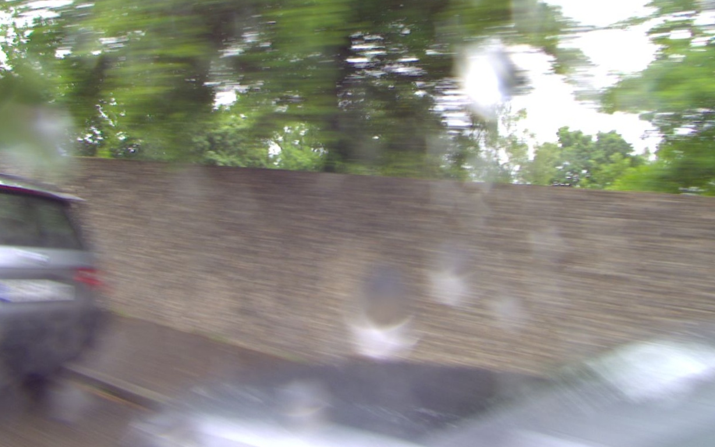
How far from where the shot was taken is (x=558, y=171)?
53.1m

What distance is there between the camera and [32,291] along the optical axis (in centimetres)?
363

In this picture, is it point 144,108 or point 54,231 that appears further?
point 144,108

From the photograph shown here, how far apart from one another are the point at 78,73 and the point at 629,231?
6.93 meters

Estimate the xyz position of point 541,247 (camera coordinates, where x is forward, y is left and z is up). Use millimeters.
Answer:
(5590, -1725, -218)

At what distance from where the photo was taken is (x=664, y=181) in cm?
1247

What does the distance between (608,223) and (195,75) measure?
4.24 meters

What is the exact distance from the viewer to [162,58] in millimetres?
4388

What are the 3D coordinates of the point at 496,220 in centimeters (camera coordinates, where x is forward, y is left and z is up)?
(578, -136, 3)

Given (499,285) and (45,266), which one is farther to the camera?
(499,285)

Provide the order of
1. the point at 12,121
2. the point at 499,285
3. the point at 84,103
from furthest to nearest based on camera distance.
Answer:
the point at 12,121 > the point at 84,103 > the point at 499,285

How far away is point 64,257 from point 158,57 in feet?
5.37

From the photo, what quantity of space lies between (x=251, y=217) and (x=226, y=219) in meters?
0.38

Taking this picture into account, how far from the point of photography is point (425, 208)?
20.1ft

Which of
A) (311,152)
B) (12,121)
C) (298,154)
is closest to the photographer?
(311,152)

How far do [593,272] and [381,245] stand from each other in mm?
2079

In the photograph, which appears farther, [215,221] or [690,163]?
[690,163]

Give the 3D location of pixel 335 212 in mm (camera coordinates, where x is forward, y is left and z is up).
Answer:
(6620, 267, 124)

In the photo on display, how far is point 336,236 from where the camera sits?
653cm

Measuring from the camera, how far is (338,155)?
23.7ft

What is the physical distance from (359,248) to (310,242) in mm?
633

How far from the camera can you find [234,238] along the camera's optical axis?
7.14m

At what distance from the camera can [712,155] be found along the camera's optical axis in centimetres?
1025
